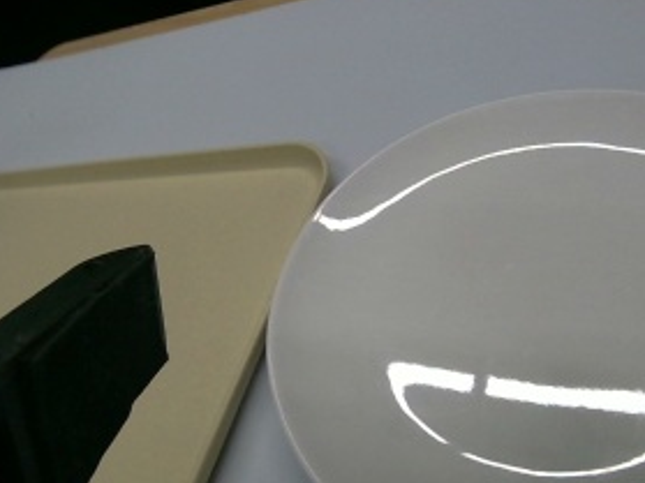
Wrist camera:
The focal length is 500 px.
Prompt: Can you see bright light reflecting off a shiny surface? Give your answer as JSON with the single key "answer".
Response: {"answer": "yes"}

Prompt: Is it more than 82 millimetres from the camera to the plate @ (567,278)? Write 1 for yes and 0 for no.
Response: 1

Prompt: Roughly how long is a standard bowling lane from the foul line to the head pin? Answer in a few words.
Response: About 18 metres (60 feet)

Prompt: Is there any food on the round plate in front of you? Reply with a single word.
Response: No

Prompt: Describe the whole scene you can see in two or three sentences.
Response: A glossy, round grey plate sits on a pale surface, with bright reflections on it. To its left is a beige tray with a rounded corner, and a dark gripper finger reaches in over it from the lower left. The top-left corner of the view is dark, beyond a tan edge.

